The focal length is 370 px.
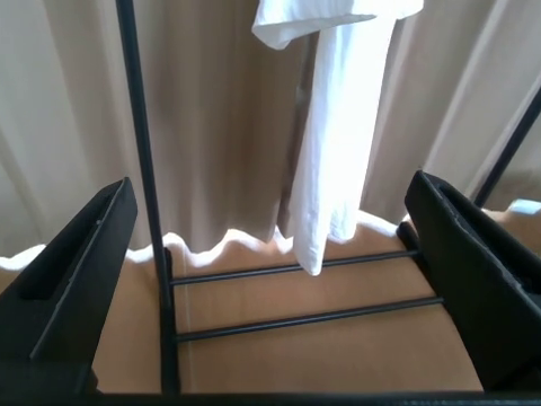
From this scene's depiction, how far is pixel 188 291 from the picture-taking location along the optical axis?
0.98 meters

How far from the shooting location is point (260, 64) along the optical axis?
775mm

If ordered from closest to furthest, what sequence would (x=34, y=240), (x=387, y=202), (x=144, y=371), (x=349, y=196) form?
1. (x=349, y=196)
2. (x=144, y=371)
3. (x=34, y=240)
4. (x=387, y=202)

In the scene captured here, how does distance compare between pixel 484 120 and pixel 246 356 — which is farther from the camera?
pixel 484 120

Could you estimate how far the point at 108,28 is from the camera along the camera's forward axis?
2.111ft

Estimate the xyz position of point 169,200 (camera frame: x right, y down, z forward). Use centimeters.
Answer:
(-26.9, -0.9, 97.0)

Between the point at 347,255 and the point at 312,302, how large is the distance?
21.3cm

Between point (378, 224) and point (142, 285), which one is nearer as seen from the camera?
point (142, 285)

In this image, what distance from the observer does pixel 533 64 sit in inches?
36.18

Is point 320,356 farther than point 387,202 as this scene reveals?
No

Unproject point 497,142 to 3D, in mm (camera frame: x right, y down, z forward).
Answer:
(626, -167, 1061)

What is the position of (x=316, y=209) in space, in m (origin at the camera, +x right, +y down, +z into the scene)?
(0.067, 0.009, 0.564)

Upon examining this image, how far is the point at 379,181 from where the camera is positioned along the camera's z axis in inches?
44.84

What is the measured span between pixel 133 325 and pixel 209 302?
0.639 feet

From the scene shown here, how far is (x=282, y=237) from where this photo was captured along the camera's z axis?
1117 millimetres

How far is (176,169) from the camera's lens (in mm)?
901

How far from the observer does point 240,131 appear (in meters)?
0.88

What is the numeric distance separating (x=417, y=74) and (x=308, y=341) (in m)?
0.70

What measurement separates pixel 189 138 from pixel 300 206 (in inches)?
14.53

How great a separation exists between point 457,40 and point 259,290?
760 mm

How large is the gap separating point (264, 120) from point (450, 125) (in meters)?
0.56

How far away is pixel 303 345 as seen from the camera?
2.954ft

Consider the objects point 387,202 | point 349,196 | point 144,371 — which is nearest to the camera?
point 349,196
